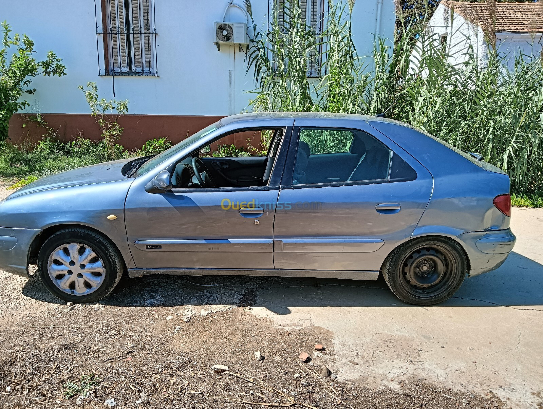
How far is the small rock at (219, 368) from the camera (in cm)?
302.3
